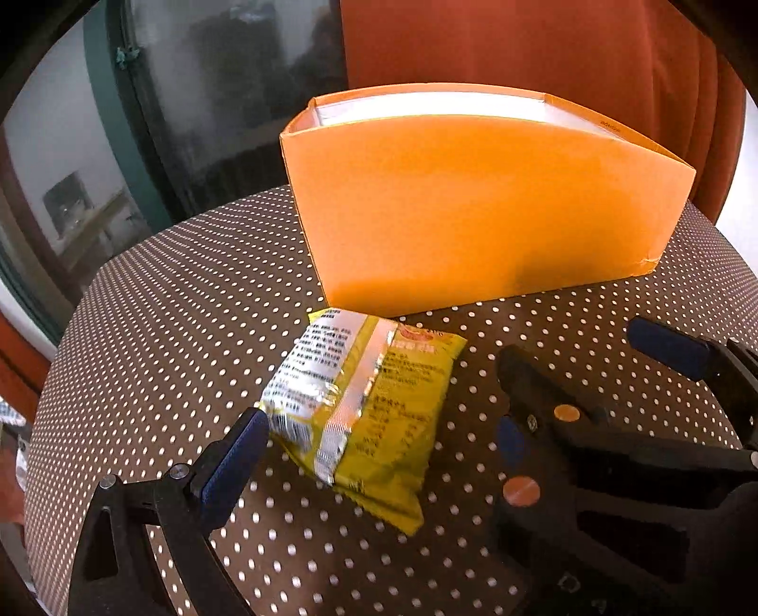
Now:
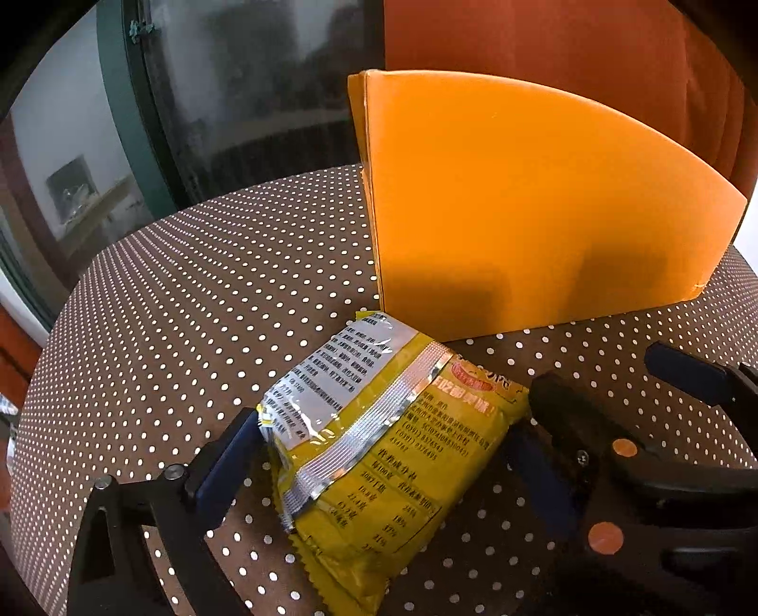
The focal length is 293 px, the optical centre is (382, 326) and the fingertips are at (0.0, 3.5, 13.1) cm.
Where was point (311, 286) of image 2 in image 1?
[292, 288]
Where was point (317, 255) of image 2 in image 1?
[296, 261]
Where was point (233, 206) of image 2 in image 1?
[221, 219]
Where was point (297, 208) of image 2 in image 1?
[281, 220]
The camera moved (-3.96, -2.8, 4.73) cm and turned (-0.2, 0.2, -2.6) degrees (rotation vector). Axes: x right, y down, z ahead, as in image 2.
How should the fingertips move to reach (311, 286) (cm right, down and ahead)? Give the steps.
Same point in image 1: (292, 288)
Lens distortion: too large to triangulate
Depth ≈ 15.1 cm
Right of the camera = (x − centre x) × depth / focal length = (311 − 382) × 15.1 / 293 = -3.7 cm
Down from the camera = (y − centre y) × depth / focal length = (286 − 326) × 15.1 / 293 = -2.1 cm
From the fingertips = (right, down, depth) − fingertips = (-3.7, -2.1, 15.1) − (0.0, 3.5, 13.1) = (-3.7, -5.6, 2.0) cm
Between the fingers? no
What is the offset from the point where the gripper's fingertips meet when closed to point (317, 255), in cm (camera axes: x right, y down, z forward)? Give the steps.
Same point in image 1: (296, 261)
Lens distortion: too large to triangulate
Depth ≈ 16.8 cm
Right of the camera ≈ -3.9 cm
Down from the camera ≈ -4.3 cm
From the fingertips = (right, down, depth) − fingertips = (-3.9, -4.3, 16.8) − (0.0, 3.5, 13.1) = (-3.9, -7.8, 3.7) cm
Between the fingers? no
